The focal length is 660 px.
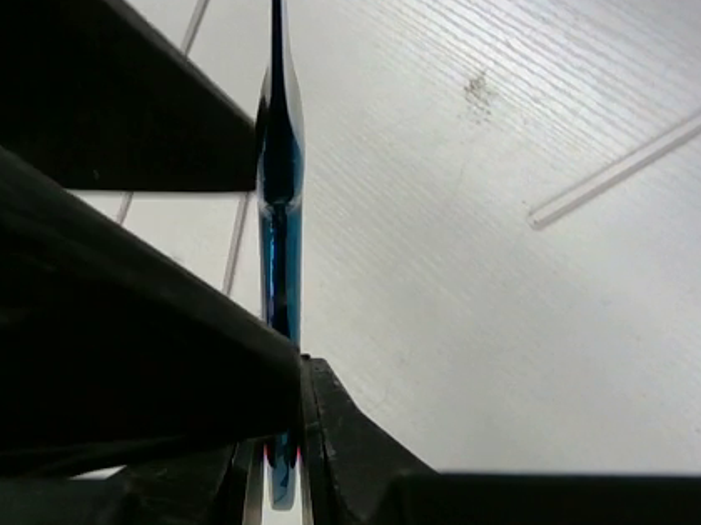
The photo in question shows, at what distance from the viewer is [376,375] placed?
0.34 metres

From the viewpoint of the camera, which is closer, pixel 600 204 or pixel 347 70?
pixel 600 204

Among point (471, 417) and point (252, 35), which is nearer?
point (471, 417)

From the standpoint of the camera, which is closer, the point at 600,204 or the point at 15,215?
the point at 15,215

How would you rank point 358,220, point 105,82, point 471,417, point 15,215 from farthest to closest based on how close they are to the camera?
point 358,220 → point 471,417 → point 105,82 → point 15,215

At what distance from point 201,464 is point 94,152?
66 mm

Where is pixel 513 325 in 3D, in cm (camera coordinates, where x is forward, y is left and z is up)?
(31.1, -7.4, -2.9)

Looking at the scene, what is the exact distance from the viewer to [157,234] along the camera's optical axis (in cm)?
38.4

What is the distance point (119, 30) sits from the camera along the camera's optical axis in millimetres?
108

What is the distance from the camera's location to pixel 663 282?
290mm

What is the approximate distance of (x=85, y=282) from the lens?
6.4 cm

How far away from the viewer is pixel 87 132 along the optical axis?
0.12 metres

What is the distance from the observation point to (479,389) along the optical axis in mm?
316

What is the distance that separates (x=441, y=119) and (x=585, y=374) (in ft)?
0.44

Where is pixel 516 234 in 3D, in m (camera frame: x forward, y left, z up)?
(0.311, -0.075, 0.013)

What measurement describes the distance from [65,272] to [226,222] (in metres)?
0.31

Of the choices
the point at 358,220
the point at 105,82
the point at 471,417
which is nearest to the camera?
the point at 105,82

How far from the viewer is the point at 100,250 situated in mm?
63

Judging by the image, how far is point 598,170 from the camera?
0.30 meters

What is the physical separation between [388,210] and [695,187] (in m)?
0.13

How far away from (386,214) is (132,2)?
208 mm

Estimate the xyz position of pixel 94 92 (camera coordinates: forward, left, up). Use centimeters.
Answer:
(11.3, 4.5, 3.0)

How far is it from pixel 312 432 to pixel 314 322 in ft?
0.81
